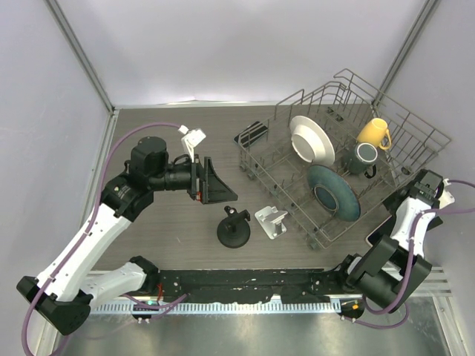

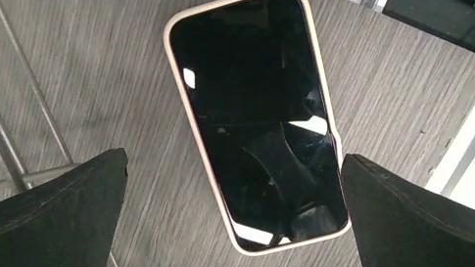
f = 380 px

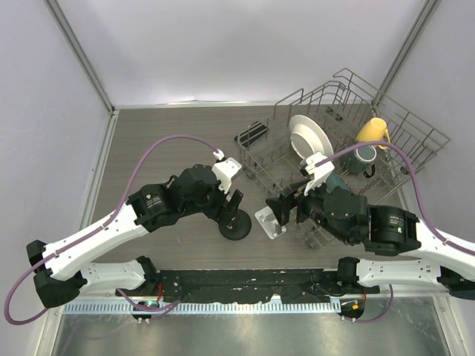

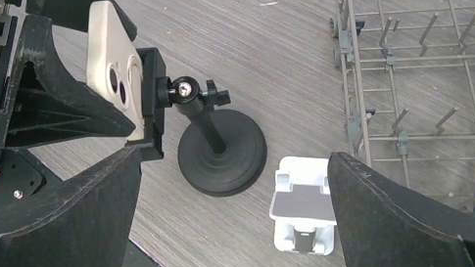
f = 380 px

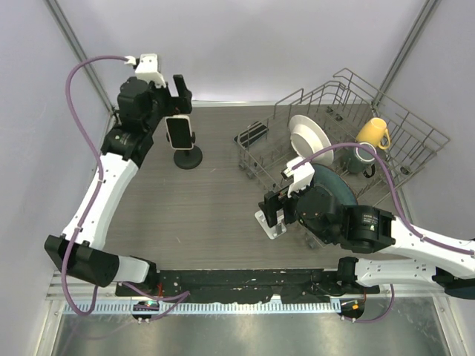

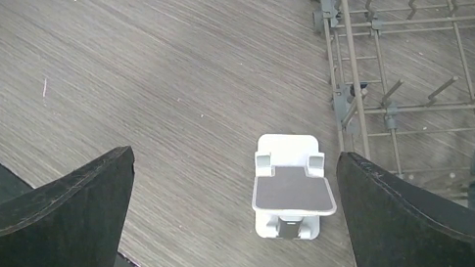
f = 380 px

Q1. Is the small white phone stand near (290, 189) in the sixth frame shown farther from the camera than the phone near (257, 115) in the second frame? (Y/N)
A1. Y

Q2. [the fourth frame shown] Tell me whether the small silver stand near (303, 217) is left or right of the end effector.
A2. right

